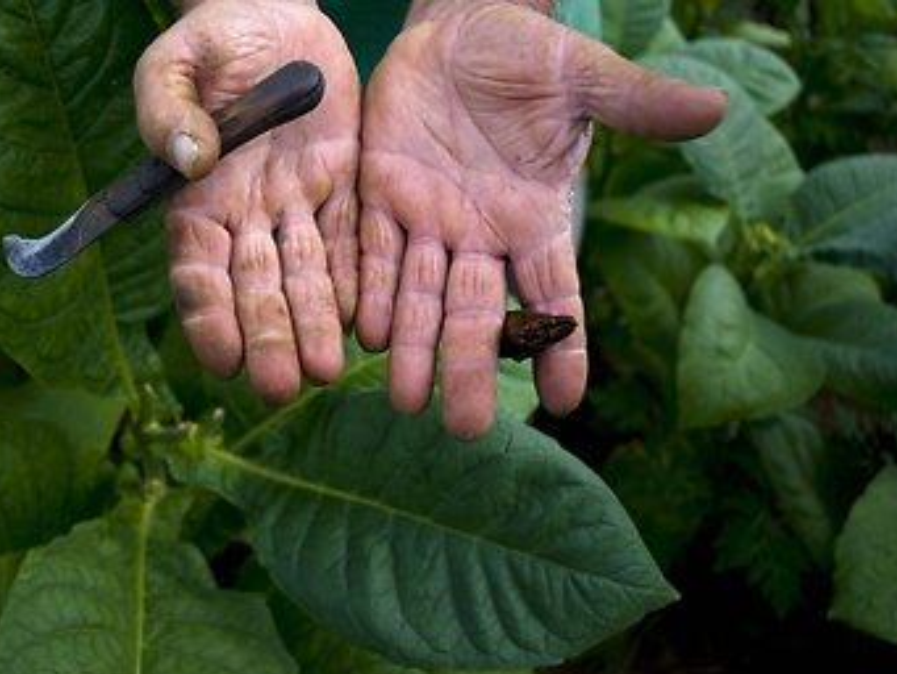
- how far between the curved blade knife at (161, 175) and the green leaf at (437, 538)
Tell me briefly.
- Approximately 21.7 centimeters.
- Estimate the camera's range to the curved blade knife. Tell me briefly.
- It's roughly 93.7 centimeters from the lens.
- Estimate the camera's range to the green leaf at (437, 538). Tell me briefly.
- Looks like 100.4 centimeters.
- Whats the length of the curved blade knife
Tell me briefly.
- I'd put the curved blade knife at 16.0 centimeters.
